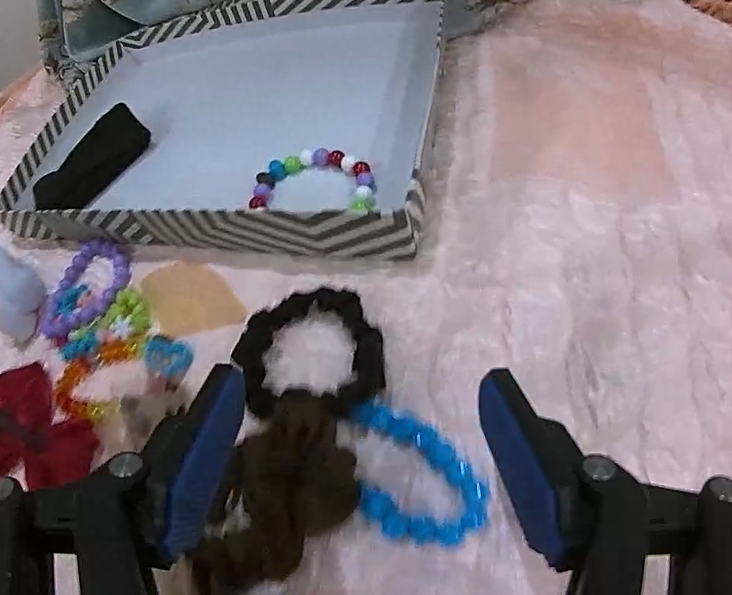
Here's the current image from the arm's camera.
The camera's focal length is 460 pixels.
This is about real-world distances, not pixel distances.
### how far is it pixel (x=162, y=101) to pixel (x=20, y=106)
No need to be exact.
About 31 cm, straight-line.

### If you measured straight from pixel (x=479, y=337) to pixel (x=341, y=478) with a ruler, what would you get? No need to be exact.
Estimated: 8 cm.

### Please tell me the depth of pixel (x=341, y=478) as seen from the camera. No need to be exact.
Depth: 13 cm.

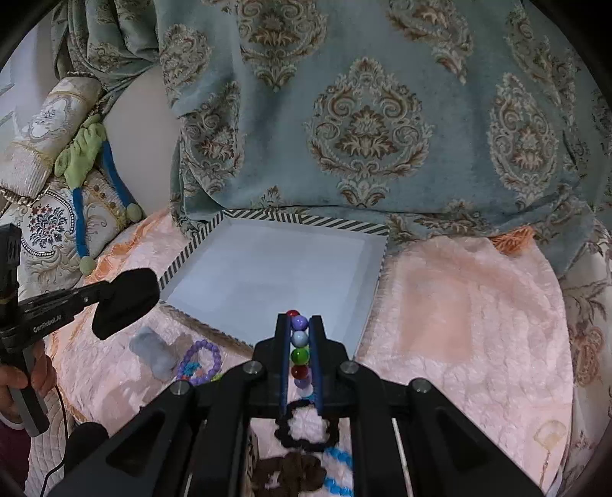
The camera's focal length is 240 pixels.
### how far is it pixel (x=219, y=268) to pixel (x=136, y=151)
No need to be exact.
About 58 cm, straight-line.

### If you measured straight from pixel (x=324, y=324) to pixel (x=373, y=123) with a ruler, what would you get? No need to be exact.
Estimated: 31 cm.

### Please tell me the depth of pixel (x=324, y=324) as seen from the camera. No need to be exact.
Depth: 28 cm.

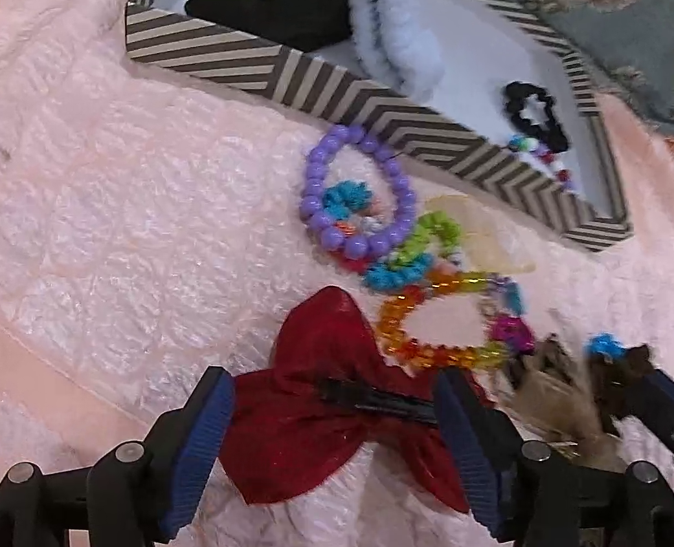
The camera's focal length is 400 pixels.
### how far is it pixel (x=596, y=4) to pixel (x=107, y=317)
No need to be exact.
About 52 cm, straight-line.

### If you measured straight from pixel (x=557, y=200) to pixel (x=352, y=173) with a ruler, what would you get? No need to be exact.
Estimated: 12 cm.

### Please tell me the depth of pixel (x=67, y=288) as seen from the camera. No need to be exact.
Depth: 11 cm.

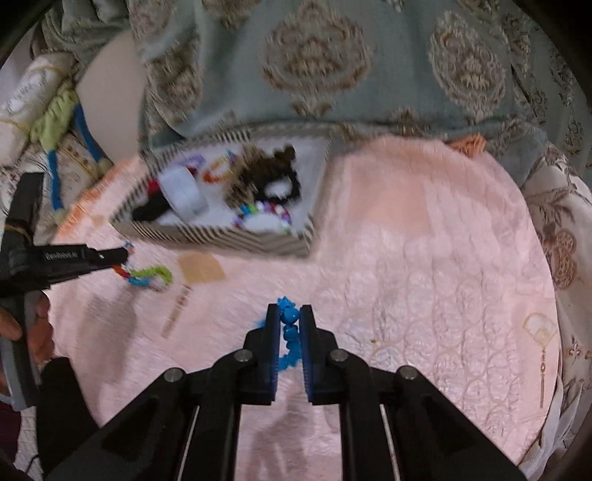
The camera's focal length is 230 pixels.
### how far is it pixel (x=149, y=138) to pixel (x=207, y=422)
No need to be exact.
About 61 cm, straight-line.

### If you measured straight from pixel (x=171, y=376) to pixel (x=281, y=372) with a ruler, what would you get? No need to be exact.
Estimated: 10 cm.

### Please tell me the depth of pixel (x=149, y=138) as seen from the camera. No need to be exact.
Depth: 44 cm.

